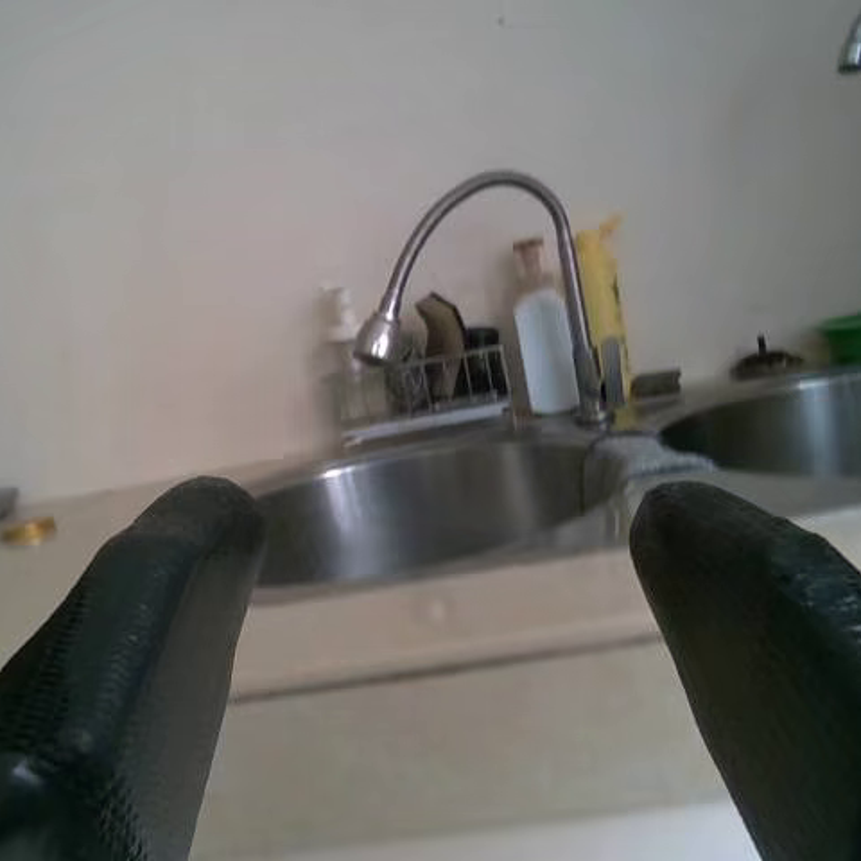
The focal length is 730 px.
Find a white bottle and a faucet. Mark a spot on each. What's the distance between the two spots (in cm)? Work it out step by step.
White bottle: pixel (539, 309), depth ~ 75.8 cm
Faucet: pixel (381, 336), depth ~ 58.6 cm
Offset across the image ~ 16.6 cm
Depth offset = 75.8 - 58.6 = 17.2 cm
Total distance = sqrt(offset across the image**2 + depth offset**2) = sqrt(16.6**2 + 17.2**2) = 23.9 cm
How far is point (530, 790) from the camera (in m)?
0.291
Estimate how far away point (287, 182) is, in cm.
82.5
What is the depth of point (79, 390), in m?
0.863
